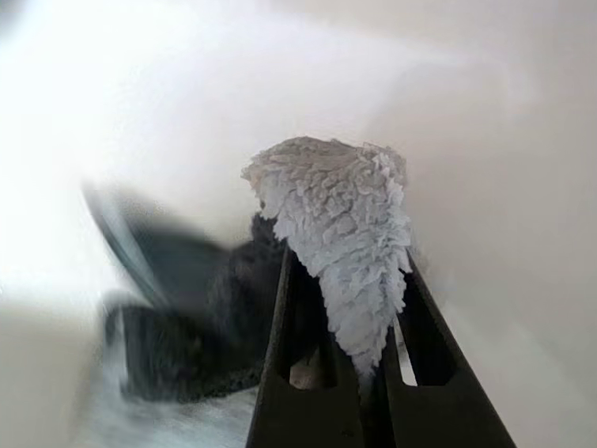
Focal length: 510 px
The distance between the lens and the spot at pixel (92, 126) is 8.6 in.
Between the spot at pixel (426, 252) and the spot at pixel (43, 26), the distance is 7.1 in.
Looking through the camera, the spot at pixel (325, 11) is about 7.5 in away.
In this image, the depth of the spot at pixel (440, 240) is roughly 7.5 in.
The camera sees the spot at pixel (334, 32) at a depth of 7.6 in.
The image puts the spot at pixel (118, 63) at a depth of 8.4 in.
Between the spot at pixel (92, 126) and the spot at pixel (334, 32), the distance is 4.3 in.
